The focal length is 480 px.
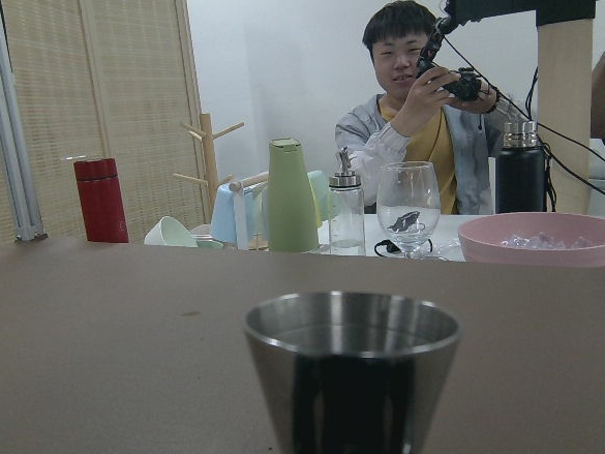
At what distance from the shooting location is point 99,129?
1.564 metres

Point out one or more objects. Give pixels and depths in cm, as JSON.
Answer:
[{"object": "steel cup", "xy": [352, 376], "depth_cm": 13.0}]

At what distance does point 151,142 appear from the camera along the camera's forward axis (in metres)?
1.755

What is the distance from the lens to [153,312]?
432mm

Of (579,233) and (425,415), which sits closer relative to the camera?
(425,415)

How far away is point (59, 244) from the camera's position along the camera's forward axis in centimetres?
73.1

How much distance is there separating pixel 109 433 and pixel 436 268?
1.096 feet

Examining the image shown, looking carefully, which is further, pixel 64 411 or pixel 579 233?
pixel 579 233

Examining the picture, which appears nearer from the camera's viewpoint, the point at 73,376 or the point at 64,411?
the point at 64,411

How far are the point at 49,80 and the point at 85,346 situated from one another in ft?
4.054

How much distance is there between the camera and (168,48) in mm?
1779

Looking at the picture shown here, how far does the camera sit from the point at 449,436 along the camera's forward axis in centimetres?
23.8

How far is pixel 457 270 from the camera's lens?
1.545 ft

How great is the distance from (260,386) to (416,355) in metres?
0.177

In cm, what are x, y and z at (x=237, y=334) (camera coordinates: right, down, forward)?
(-5.1, 8.4, 37.4)

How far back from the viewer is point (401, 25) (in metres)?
1.222

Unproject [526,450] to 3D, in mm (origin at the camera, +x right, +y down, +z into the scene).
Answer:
(105, 104, 224)

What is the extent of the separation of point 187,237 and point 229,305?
441 millimetres
